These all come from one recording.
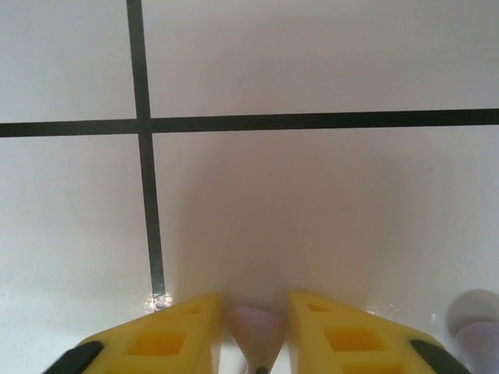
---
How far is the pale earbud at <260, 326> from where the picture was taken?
89 millimeters
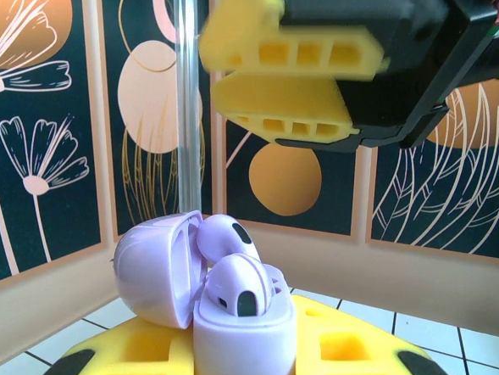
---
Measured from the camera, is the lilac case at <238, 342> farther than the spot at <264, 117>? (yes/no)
no
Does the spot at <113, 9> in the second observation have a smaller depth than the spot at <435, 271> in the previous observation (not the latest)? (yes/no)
no
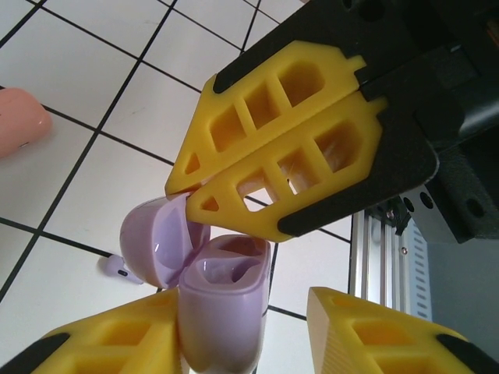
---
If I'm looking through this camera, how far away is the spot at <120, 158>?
277 millimeters
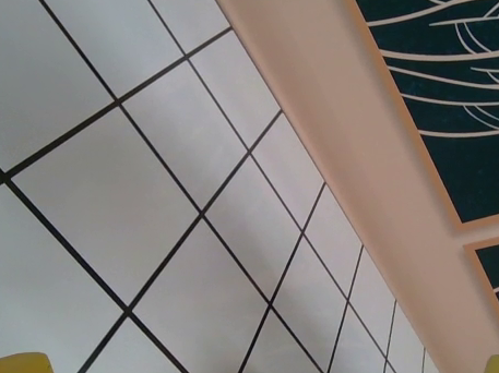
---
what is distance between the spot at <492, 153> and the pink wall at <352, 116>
157 millimeters
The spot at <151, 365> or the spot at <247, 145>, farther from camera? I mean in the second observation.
the spot at <247, 145>
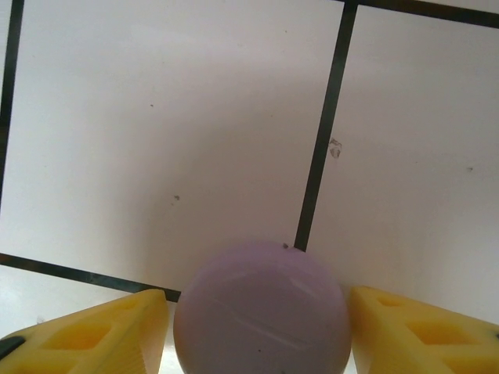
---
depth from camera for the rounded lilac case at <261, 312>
79 millimeters
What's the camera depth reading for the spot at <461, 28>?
89 millimeters
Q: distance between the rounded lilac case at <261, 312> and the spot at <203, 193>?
39 millimeters
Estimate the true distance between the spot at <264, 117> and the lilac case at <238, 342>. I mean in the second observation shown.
103 millimeters
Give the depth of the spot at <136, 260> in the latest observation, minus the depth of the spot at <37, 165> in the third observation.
-144 millimeters
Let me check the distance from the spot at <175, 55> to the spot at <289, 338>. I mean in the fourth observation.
260 millimeters
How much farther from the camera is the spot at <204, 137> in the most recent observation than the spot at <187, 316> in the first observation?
21 millimeters
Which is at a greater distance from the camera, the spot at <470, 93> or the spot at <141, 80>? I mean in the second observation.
the spot at <141, 80>
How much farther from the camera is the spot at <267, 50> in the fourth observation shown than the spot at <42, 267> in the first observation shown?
393 millimeters
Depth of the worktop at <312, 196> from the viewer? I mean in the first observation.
86 millimeters
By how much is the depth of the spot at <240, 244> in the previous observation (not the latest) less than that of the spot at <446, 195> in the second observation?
276 millimeters
